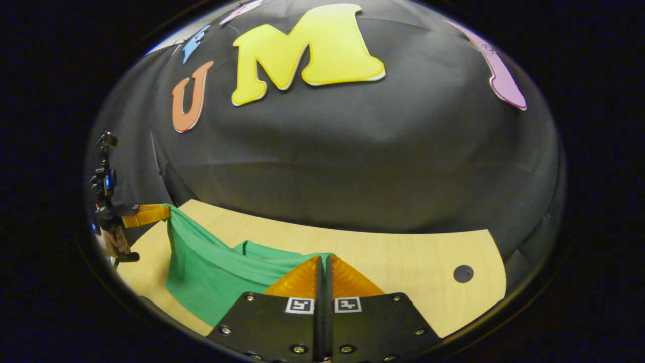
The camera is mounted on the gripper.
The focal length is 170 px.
Estimate depth: the spot at pixel x=220, y=174.
Answer: 17.0 inches
Estimate depth: the spot at pixel x=328, y=155.
Answer: 11.8 inches
Estimate depth: the spot at pixel x=329, y=292.
Answer: 3.0 inches
Estimate depth: the spot at pixel x=405, y=263.
Answer: 9.9 inches
Estimate depth: the spot at pixel x=444, y=222.
Answer: 11.6 inches
Estimate depth: the spot at pixel x=386, y=118.
Answer: 9.2 inches
